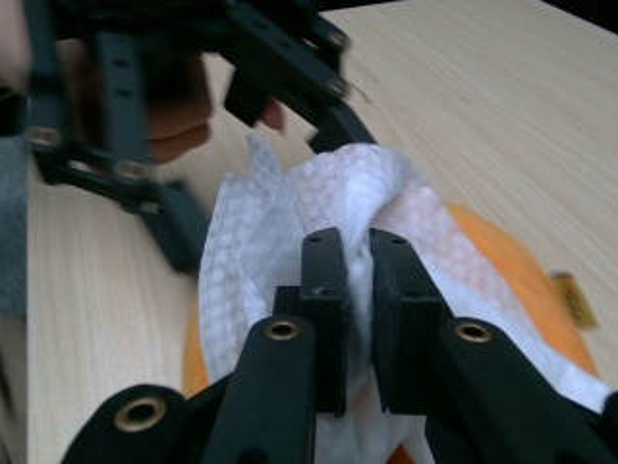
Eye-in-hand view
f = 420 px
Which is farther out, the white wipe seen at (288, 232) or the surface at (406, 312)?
The white wipe seen at (288, 232).
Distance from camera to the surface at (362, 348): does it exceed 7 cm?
Yes.
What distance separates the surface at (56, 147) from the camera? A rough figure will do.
~11 cm.
